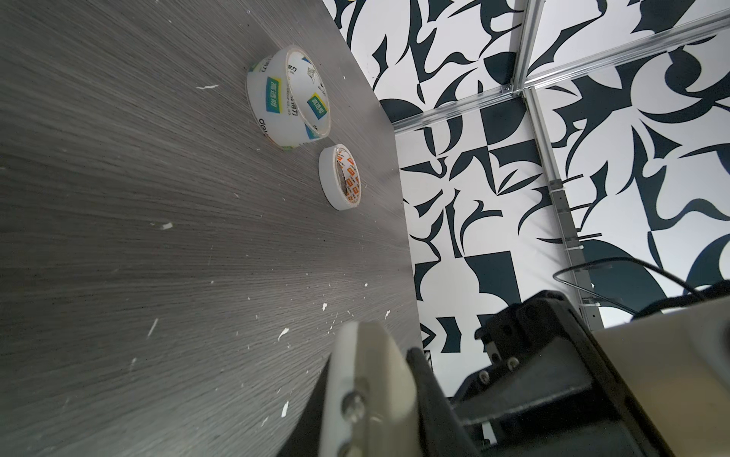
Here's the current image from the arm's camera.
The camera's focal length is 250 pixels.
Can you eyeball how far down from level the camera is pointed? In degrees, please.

22°.

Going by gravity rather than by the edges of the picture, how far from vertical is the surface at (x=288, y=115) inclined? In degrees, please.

2°.

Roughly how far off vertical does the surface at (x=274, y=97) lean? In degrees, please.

2°.

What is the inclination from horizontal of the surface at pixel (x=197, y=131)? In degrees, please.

0°.

